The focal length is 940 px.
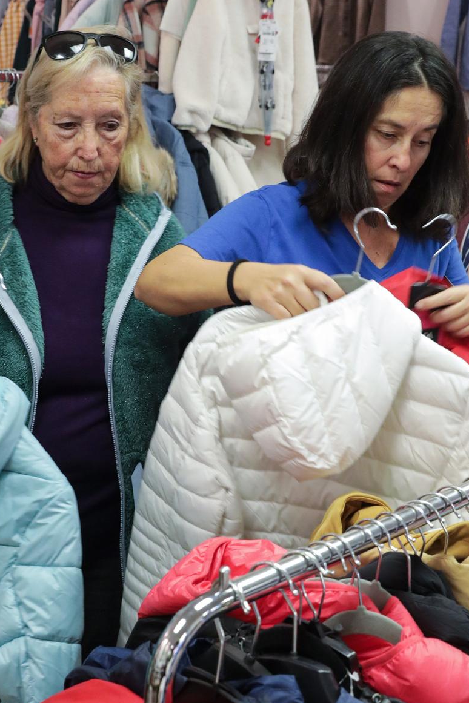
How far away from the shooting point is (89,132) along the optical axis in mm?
1655

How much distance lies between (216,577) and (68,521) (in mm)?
442

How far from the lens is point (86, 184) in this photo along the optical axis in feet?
5.53

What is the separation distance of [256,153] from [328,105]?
182 centimetres

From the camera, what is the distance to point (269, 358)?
1105 millimetres

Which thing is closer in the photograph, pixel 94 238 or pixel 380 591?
pixel 380 591

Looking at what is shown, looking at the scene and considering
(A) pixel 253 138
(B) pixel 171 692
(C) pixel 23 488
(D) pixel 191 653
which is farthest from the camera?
(A) pixel 253 138

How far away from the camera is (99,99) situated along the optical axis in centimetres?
165

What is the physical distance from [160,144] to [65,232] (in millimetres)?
1269

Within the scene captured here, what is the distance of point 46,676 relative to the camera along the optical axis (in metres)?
1.30

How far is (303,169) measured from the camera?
1584 mm

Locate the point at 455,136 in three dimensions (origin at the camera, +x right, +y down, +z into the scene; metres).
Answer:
(0.36, -0.35, 1.58)

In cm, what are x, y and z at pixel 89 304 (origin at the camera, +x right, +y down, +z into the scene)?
(-26, -8, 169)

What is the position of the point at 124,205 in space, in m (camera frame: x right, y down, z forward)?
(-0.20, -0.27, 1.76)

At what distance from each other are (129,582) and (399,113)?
0.83 m

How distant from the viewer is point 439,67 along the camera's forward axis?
4.92 feet

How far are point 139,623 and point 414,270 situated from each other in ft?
2.16

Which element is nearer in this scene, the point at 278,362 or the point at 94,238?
the point at 278,362

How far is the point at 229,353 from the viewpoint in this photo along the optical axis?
1.15 metres

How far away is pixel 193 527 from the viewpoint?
50.7 inches

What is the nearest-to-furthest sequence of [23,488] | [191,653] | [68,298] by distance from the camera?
[191,653], [23,488], [68,298]

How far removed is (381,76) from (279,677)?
38.3 inches
